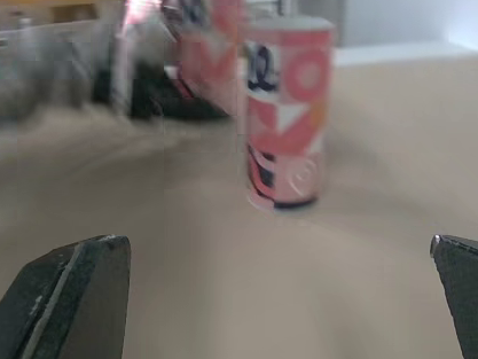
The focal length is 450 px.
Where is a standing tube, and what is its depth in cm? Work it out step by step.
Pixel: (287, 109)
Endpoints: (246, 110), (326, 112)
Size in the image = √((326 − 246)² + (112 − 110)²) = 80 px
Actual size ≈ 6.3 cm
Depth = focal length × actual size ÷ size in the image = 450 × 6.3 ÷ 80 = 35.4 cm
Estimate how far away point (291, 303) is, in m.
0.289
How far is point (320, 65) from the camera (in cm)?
33.7
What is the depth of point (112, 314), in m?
0.083
